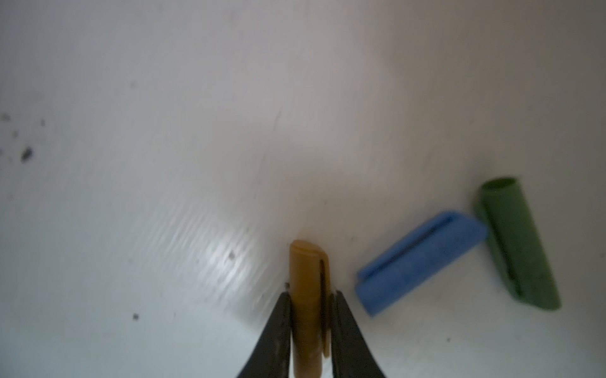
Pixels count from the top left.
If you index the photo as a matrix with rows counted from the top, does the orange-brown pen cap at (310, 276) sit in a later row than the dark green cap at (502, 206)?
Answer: yes
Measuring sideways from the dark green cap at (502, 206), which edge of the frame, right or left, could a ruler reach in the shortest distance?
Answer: right
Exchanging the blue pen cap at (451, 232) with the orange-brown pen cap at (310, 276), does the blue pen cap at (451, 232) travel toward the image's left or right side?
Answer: left
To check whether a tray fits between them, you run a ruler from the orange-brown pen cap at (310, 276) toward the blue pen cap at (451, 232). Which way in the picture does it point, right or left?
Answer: right
